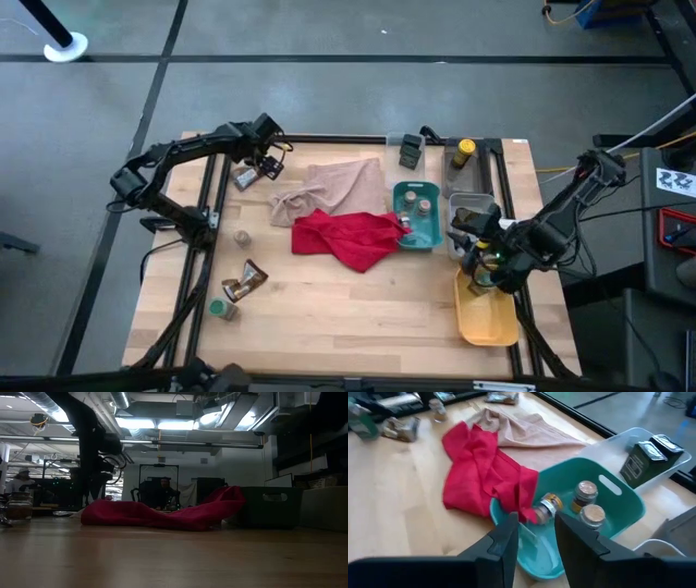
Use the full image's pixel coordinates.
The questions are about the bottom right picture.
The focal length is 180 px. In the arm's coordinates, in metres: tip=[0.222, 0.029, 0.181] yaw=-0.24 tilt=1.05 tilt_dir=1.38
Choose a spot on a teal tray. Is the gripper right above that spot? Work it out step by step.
Teal tray: at (630, 508)
Going straight down, the gripper lands at: (538, 572)
Error right in the picture ≈ 0.147 m
Error up in the picture ≈ 0.096 m
Picture right, in the arm's axes = (cos(yaw), sin(yaw)) = (cos(-0.24), sin(-0.24)) = (0.971, -0.238)
Picture up, in the arm's axes = (-sin(yaw), cos(yaw)) = (0.238, 0.971)
Move = error right × picture right + error up × picture up = 0.147 × (0.971, -0.238) + 0.096 × (0.238, 0.971) = (0.166, 0.058) m
New position = tip + move = (0.222, 0.029) + (0.166, 0.058) = (0.388, 0.087) m
Length of the move = √(0.166² + 0.058²) = 0.176 m
Lined up (within 0.02 m)? 0.176 ≥ 0.02, so no
